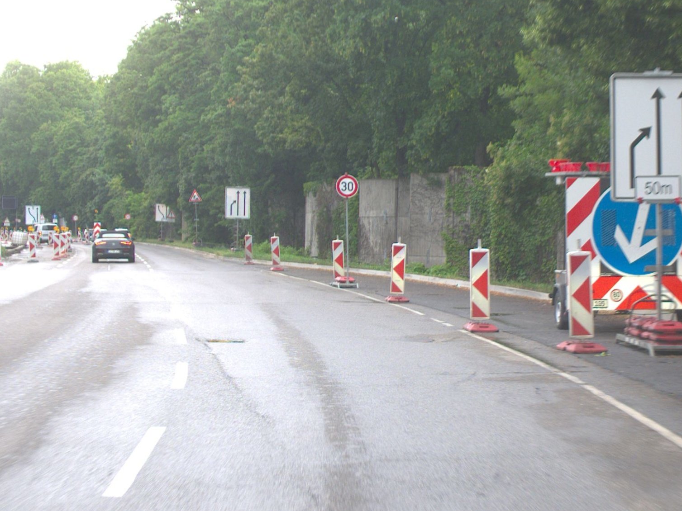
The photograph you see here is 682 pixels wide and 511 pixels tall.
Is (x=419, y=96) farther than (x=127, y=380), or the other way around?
(x=419, y=96)

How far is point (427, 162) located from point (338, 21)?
815 centimetres

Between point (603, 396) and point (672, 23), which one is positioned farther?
point (672, 23)

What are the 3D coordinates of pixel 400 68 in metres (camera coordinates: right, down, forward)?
(2.13, -6.72, 55.93)

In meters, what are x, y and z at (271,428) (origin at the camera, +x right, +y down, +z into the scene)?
(-0.54, 1.33, 11.98)

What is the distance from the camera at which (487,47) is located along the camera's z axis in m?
55.9

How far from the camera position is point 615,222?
2322 cm

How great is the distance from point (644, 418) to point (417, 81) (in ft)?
146

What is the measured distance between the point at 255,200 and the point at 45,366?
6322cm

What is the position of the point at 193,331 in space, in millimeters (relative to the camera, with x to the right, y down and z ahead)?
(-2210, 1121, 23156)

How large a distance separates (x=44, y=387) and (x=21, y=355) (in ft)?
12.4

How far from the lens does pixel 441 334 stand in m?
23.0

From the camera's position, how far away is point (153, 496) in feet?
29.0

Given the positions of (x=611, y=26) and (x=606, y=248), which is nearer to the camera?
(x=606, y=248)

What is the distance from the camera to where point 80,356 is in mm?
18044

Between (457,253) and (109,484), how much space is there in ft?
155

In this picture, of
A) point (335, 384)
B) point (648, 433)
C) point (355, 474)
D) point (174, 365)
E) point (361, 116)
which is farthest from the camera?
point (361, 116)

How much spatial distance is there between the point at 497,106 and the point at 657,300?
37.5 m

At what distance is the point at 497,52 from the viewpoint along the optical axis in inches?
2147

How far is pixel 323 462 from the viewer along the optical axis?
10.3 m

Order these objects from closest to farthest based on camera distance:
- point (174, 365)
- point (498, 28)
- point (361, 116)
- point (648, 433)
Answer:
point (648, 433) < point (174, 365) < point (498, 28) < point (361, 116)

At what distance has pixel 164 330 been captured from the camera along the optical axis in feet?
75.2

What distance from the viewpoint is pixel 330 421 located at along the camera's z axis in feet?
40.5
